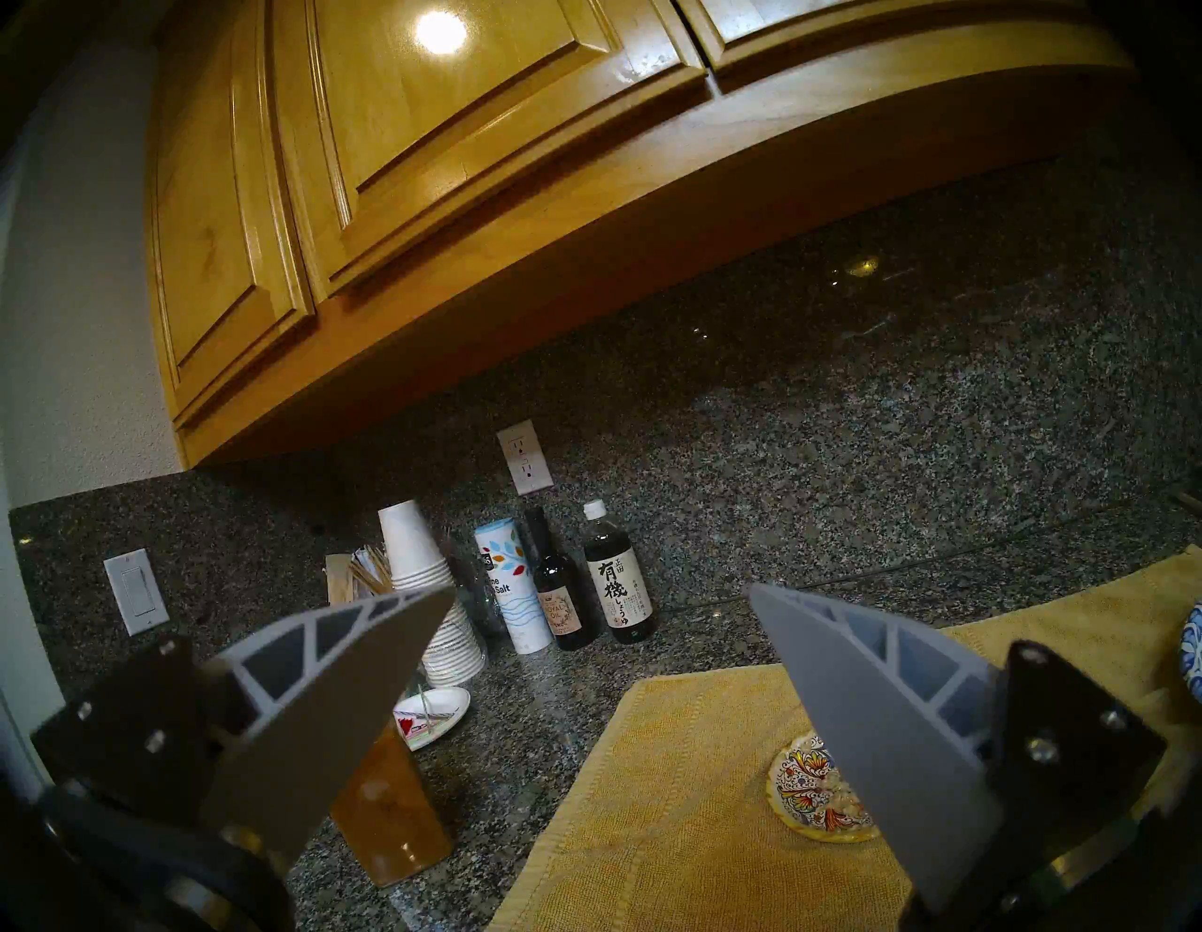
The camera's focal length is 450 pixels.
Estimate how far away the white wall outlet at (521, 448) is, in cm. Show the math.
Actual span ≈ 11.1 cm
Edge pixels: (513, 425), (536, 490)
Span in the image = √((536 - 513)² + (490 - 425)²) = 69 px
Depth = focal length × actual span / span in the image = 450 × 11.1 / 69 = 72.4 cm
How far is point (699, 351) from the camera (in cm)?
61.5
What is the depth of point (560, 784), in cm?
39.1
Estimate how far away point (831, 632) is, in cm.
8.0
